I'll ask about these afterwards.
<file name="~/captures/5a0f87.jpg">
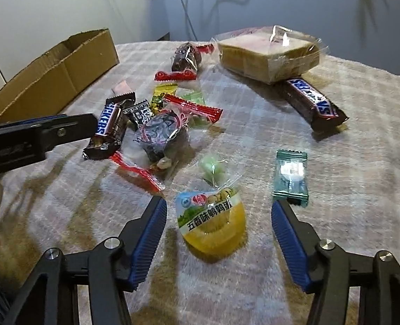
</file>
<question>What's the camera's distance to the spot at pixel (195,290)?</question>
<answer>Roughly 11.0 cm.</answer>
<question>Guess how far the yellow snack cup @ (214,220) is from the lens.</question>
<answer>Roughly 11.9 cm.</answer>
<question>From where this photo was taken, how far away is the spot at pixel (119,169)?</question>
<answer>Roughly 17.4 cm.</answer>
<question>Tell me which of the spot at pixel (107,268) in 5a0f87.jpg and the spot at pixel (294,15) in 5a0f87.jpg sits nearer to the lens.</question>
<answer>The spot at pixel (107,268) in 5a0f87.jpg.</answer>
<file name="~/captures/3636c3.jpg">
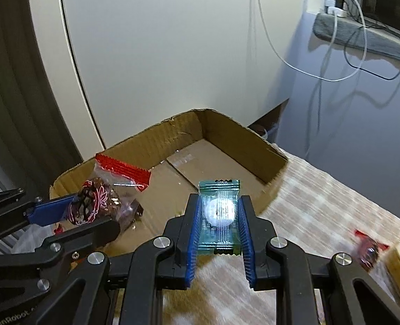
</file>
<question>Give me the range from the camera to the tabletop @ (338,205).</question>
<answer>Roughly 25.0 cm.</answer>
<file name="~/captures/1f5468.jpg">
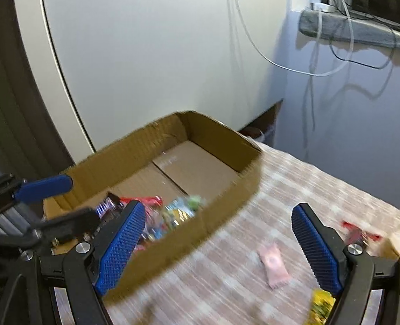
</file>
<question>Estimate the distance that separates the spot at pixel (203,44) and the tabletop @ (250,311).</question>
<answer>Roughly 43.1 cm.</answer>
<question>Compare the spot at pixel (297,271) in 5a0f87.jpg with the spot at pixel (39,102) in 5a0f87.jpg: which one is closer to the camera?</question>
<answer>The spot at pixel (297,271) in 5a0f87.jpg.</answer>
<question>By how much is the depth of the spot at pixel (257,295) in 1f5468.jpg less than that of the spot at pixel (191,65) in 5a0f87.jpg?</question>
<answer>5.6 cm.</answer>
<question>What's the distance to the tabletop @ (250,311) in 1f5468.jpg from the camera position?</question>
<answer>Roughly 17.0 cm.</answer>
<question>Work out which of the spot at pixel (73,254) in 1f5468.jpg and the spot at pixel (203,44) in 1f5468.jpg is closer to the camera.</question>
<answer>The spot at pixel (73,254) in 1f5468.jpg.</answer>
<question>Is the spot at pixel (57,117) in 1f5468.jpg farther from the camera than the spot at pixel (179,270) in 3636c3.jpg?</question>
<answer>Yes.</answer>
